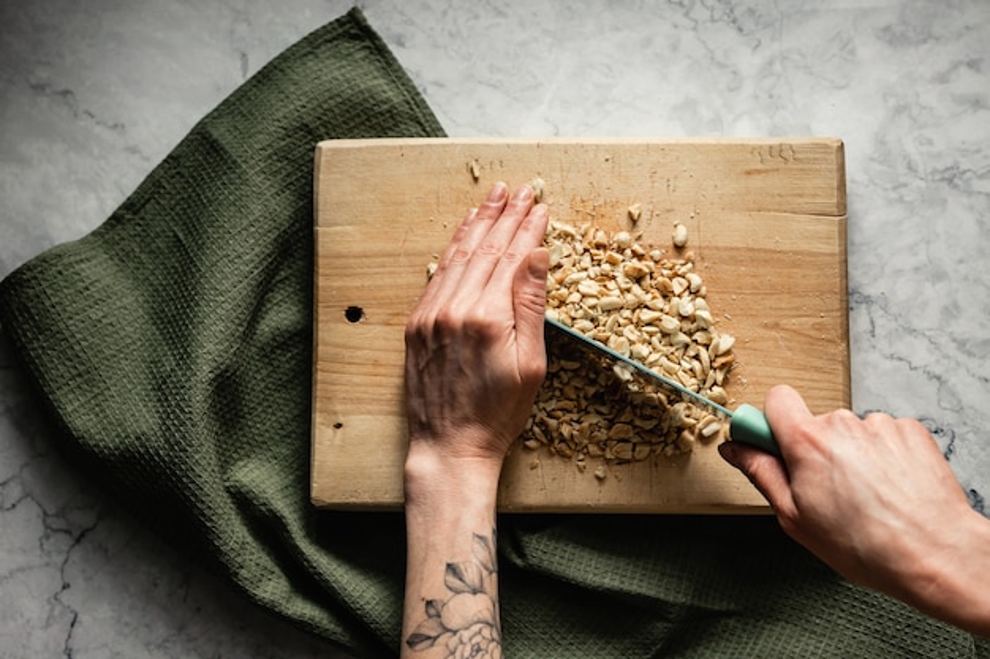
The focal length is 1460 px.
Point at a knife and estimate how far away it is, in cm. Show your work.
Position in the image: (737, 417)
Edges: (544, 318), (778, 448)
Size in the image = √((778 - 544)² + (448 - 318)²) = 268 px
Physical size ≈ 16.8 cm
Distance from the camera = focal length × physical size / size in the image = 1460 × 16.8 / 268 = 91.5 cm
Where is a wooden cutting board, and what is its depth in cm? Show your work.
Position in the image: (592, 182)
Edges: (317, 320), (843, 263)
Size in the image = √((843 - 317)² + (320 - 263)²) = 529 px
Physical size ≈ 37.0 cm
Distance from the camera = focal length × physical size / size in the image = 1460 × 37.0 / 529 = 102.1 cm
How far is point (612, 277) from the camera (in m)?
1.007
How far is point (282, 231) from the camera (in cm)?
105.8
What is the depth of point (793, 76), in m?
1.100
